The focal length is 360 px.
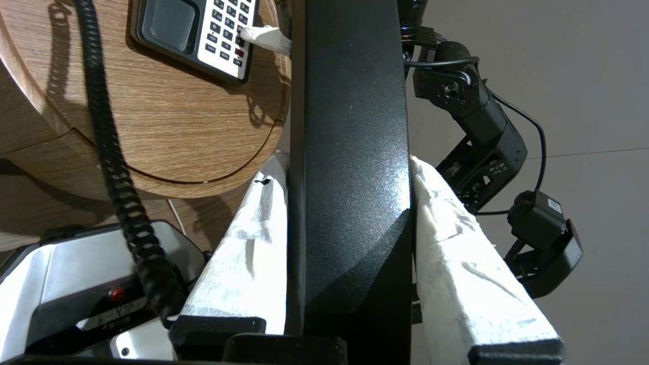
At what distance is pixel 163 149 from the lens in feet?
1.363

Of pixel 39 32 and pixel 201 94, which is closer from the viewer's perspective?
pixel 39 32

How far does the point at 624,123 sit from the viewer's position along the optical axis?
746 millimetres

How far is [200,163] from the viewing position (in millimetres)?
457

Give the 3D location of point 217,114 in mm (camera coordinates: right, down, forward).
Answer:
(-146, -93, 485)

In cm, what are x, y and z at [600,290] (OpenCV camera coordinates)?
(59.4, 23.3, 78.9)

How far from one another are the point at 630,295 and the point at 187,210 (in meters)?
1.145

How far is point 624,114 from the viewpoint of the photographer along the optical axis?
745 mm

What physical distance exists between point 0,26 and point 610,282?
1061 mm

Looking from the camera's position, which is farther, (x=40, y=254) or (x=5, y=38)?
(x=40, y=254)

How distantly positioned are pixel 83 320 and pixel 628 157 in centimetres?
110.2

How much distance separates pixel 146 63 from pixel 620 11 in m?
0.885

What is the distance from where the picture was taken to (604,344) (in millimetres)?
792

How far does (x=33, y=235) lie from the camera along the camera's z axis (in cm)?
77.8

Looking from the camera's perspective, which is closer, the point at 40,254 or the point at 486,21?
the point at 40,254

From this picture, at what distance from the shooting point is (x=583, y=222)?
2.619 ft

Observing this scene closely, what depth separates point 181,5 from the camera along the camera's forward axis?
0.402 meters

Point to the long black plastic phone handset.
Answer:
(346,118)
